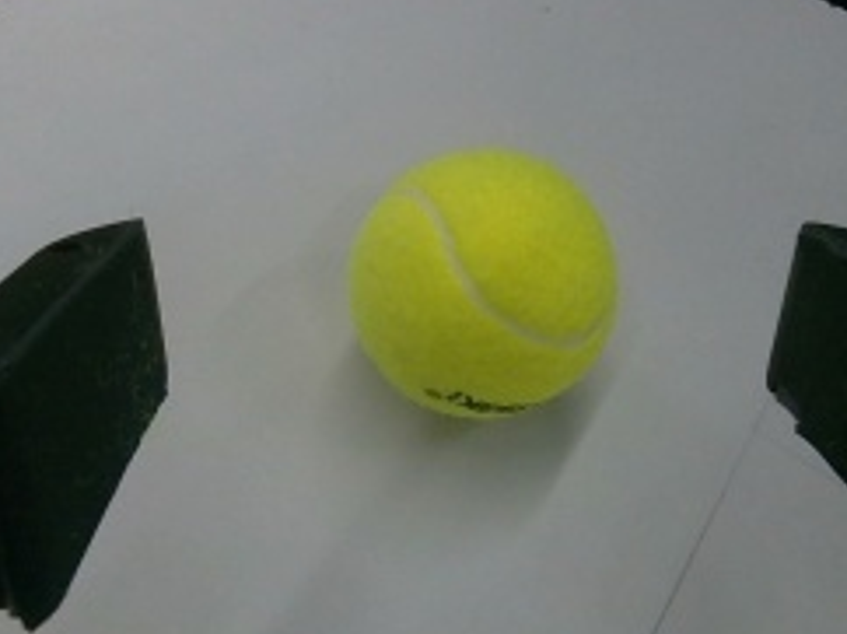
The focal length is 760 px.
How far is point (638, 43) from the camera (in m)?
0.32
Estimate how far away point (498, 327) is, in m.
0.16
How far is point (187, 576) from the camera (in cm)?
17.1
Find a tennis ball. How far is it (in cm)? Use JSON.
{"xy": [484, 257], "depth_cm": 15.9}
